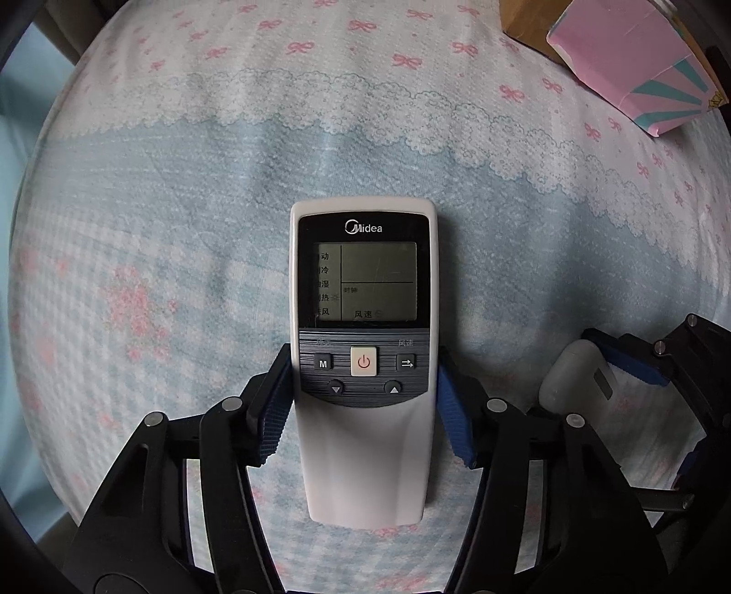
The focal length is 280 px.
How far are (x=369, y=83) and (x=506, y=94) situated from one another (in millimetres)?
75

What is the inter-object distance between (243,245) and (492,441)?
0.12 m

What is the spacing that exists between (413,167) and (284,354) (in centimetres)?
9.6

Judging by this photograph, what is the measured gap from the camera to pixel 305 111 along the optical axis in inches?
4.62

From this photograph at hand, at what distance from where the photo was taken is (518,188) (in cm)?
11.5

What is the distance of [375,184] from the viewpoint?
0.12 m

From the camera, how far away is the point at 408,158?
0.12m

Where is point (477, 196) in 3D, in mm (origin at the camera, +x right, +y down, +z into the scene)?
(50, -37, 116)

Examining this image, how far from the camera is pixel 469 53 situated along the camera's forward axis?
0.376 ft

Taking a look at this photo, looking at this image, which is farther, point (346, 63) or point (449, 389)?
point (346, 63)

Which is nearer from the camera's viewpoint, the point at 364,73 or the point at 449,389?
the point at 449,389

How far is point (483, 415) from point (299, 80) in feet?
0.55

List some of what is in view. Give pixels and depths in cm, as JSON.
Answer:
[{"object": "case", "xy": [571, 389], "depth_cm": 10.1}, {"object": "white Midea air-conditioner remote", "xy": [363, 361], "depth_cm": 10.1}]

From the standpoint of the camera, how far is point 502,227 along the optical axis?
0.379 ft

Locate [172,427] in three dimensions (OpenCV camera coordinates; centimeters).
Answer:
(-6.1, 4.6, 6.4)

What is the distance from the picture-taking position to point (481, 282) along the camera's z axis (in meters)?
0.12

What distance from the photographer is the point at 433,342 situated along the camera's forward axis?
0.10m
